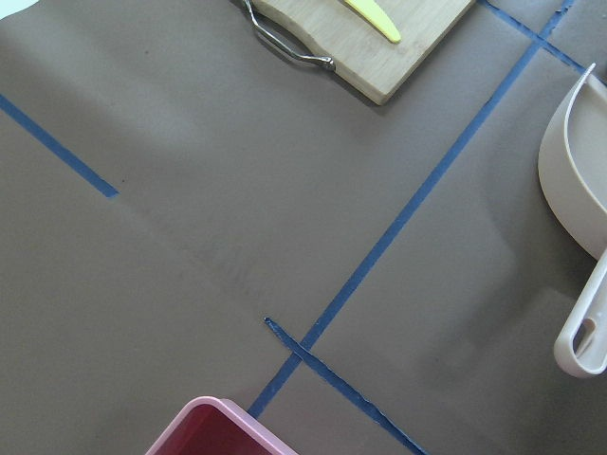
Question: i need the depth for the spot at (196, 36)
Roughly is fine.
Answer: about 43 centimetres

Question: Is the spot at (508, 308) set back farther from the camera than the spot at (49, 432)?
Answer: yep

Question: Say the depth of the spot at (552, 297). Roughly is fine.
Answer: about 39 centimetres

